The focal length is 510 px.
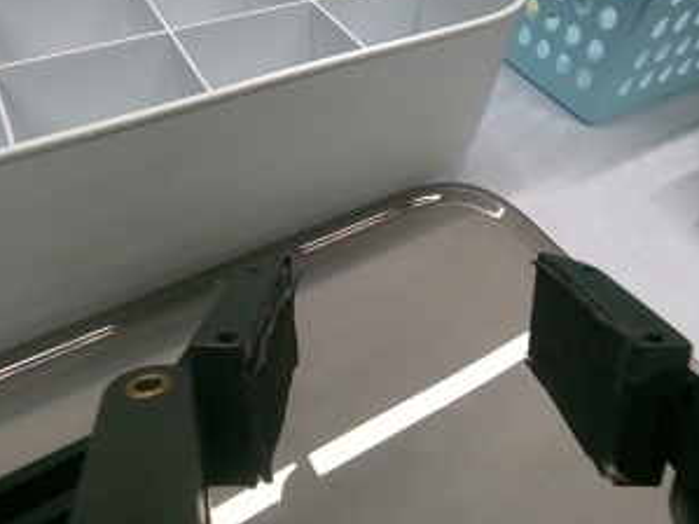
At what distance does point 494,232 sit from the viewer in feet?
0.693

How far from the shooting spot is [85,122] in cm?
20.0

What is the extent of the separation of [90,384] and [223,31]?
0.466 feet

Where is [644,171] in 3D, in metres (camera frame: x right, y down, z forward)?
(0.143, -0.044, 0.242)

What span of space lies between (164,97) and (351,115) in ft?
0.295

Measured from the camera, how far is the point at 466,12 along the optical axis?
0.719ft

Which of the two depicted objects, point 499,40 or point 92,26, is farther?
point 92,26

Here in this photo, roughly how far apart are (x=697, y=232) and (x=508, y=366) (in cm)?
11.8

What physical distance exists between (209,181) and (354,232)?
70 mm

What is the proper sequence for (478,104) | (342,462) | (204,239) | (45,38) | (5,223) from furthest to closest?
(45,38) → (478,104) → (204,239) → (342,462) → (5,223)

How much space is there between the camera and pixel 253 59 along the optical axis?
22.0 cm

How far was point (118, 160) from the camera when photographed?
134 mm

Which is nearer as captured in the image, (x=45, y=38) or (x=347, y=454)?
(x=347, y=454)

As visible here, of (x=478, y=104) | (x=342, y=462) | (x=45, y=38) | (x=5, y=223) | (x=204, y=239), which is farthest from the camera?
(x=45, y=38)

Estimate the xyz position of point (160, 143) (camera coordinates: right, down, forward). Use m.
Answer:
(-0.050, -0.032, 0.137)

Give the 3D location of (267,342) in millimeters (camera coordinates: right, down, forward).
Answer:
(-13, 13, 84)

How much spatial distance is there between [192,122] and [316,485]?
10.8cm

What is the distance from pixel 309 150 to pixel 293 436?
9.2 centimetres

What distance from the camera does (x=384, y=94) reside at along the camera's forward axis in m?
0.168

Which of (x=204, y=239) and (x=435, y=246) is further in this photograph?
(x=435, y=246)

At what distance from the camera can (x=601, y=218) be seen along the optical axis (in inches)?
8.70

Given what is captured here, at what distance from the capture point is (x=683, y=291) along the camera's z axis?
198 millimetres

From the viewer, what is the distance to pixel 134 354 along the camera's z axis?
17.2 cm
